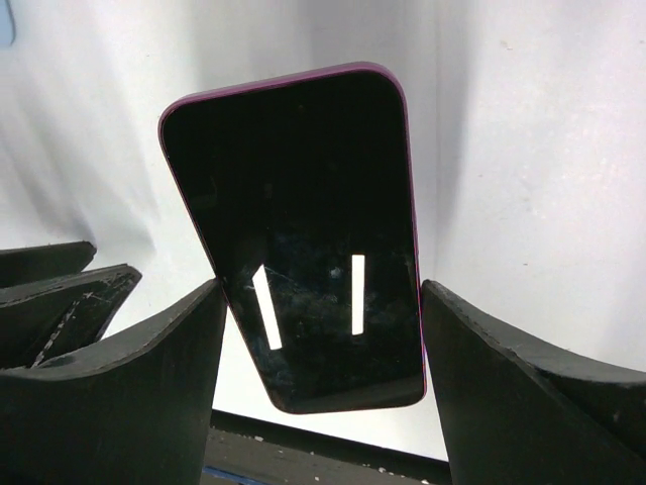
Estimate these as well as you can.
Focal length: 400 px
the spot at pixel (602, 399) distance from the phone at (303, 202):
97 mm
range to the phone at (303, 202):
131 mm
camera range to the spot at pixel (608, 234):
188 mm
nearer of the spot at pixel (602, 399) and the spot at pixel (92, 94):
the spot at pixel (602, 399)
